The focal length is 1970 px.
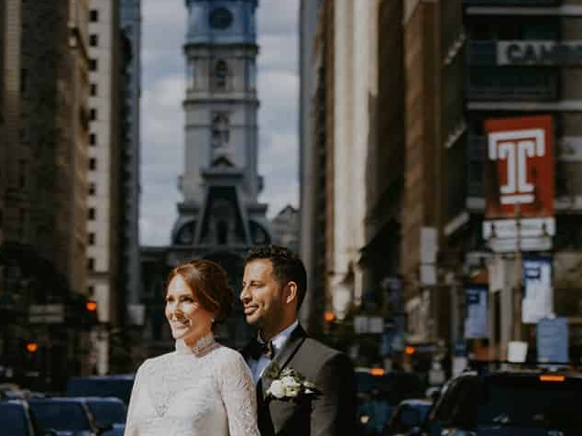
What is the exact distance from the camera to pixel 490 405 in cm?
2042

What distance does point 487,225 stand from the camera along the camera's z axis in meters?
69.9

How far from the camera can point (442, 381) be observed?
70.9 meters

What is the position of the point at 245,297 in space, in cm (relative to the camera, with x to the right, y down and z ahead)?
(-18, 31, 769)

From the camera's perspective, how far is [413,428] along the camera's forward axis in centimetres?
2695

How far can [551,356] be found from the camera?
189 feet

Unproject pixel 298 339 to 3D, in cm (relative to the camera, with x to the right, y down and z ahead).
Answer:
(3, 48, 775)

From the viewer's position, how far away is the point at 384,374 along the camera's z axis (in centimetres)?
5323

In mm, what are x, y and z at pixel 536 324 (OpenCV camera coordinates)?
(7354, 3194, 59225)

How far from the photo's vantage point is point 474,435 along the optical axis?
20.2 metres

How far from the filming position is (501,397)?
67.0 feet

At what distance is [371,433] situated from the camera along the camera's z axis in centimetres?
3695
